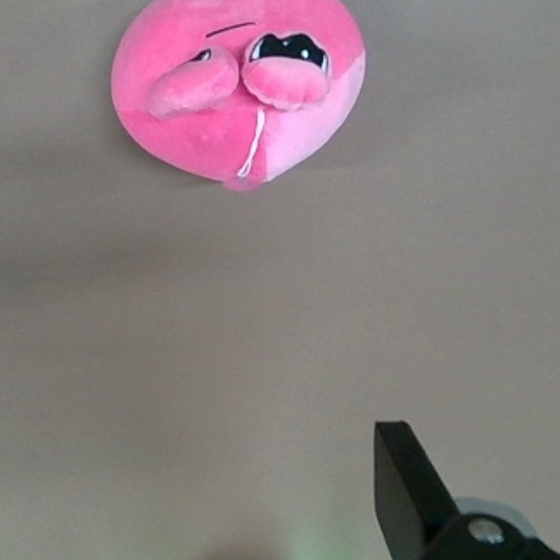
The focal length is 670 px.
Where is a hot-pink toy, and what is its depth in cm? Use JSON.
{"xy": [239, 70], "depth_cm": 43.0}
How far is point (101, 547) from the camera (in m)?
0.70
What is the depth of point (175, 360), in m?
0.64
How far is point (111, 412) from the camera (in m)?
0.66
